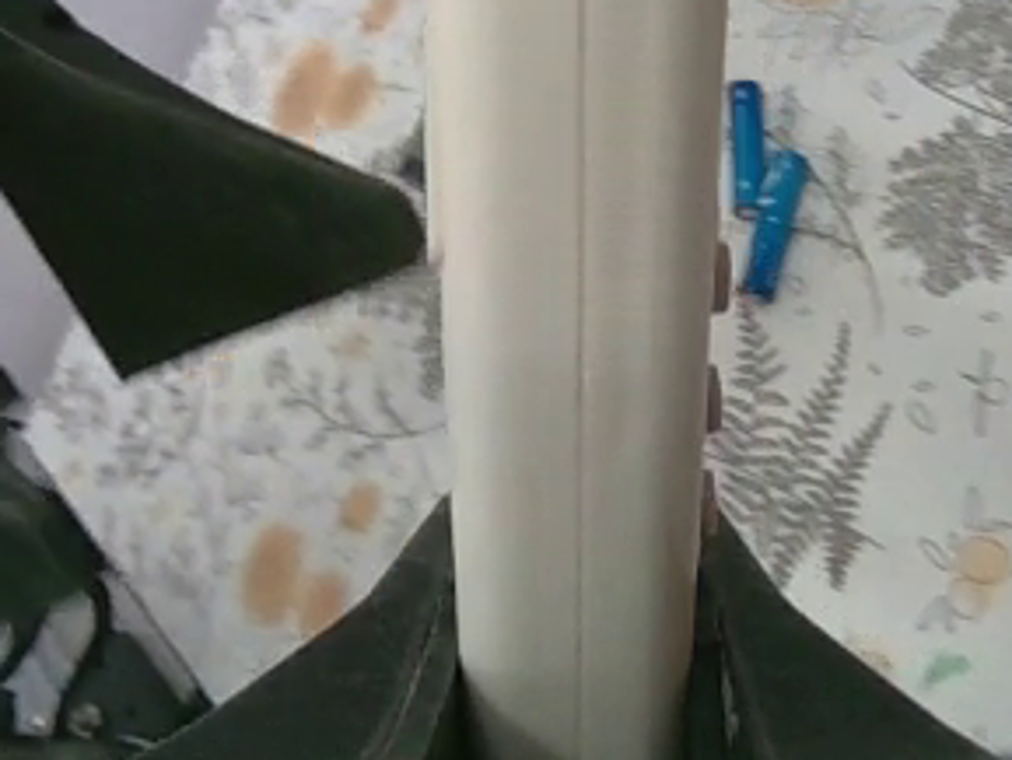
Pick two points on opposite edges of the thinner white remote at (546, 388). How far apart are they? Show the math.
True size ≈ 1.5 cm
Edges: (449, 385), (704, 394)
Apparent size = √((704 − 449)² + (394 − 385)²) = 255 px
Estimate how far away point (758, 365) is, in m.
0.39
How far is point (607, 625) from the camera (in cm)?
8.9
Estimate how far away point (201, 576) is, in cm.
55.8
